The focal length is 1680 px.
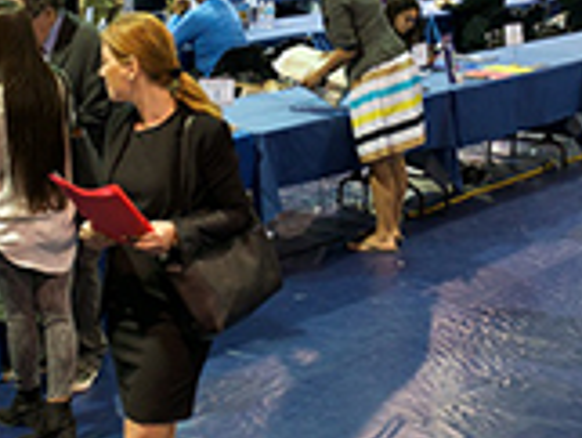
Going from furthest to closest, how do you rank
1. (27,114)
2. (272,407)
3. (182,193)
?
(272,407) → (27,114) → (182,193)

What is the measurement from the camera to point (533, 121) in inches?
340

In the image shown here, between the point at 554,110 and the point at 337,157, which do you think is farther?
the point at 554,110

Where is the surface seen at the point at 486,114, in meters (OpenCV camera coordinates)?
(0.95, -0.51, 8.13)

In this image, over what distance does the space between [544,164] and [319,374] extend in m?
3.89

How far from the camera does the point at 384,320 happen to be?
6297mm

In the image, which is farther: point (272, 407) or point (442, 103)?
point (442, 103)

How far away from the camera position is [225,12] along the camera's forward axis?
8581 mm

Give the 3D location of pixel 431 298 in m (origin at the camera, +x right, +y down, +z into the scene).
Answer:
(0.56, 0.31, 6.59)

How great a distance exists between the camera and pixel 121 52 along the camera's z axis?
361 cm

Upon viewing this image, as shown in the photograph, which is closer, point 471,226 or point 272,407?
point 272,407

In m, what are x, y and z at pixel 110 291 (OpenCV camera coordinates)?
(-0.39, 0.16, 3.65)

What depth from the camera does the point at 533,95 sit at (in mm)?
8606

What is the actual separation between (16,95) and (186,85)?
2.79ft

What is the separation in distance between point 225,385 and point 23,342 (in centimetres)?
87

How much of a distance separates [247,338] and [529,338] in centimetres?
102

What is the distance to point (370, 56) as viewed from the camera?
23.3 ft

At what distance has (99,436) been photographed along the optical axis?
5.02 metres

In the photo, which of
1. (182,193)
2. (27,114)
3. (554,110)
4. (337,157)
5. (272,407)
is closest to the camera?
(182,193)

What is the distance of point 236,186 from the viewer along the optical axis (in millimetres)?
3684

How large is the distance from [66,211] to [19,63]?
1.70 ft

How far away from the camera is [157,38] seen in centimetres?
363

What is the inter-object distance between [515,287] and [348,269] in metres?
0.71
